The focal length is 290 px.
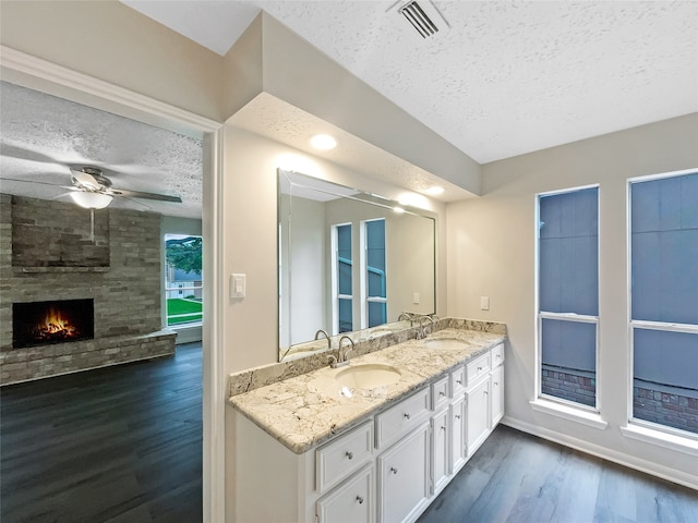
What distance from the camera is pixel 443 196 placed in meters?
2.97

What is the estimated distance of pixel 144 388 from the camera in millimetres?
3682

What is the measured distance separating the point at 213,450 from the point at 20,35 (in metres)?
1.81

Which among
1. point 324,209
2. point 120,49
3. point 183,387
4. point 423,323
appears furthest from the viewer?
point 183,387

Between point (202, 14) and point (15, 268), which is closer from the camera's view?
point (202, 14)

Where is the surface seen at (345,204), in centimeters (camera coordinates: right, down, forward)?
(-3, -44, 220)

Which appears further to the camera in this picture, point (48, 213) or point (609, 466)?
point (48, 213)

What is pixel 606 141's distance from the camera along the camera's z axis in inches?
91.4

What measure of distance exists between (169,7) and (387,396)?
198 cm

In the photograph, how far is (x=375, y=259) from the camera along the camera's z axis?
8.34ft

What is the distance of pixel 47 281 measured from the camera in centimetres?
431

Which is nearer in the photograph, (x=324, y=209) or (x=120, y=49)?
(x=120, y=49)

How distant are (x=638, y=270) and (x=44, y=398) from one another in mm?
6187

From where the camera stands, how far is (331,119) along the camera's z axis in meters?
1.48

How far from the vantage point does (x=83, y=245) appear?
4609mm

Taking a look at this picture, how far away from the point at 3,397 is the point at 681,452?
258 inches

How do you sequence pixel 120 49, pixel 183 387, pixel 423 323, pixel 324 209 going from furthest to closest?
pixel 183 387 → pixel 423 323 → pixel 324 209 → pixel 120 49

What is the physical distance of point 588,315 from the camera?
2484 millimetres

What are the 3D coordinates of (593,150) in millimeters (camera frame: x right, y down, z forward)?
(2026, -916, 2373)

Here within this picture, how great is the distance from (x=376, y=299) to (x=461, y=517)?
151cm

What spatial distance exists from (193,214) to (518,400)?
19.5 feet

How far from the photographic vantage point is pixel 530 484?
6.58 feet

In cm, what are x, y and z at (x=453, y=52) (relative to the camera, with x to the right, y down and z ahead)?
(53, -105, 145)
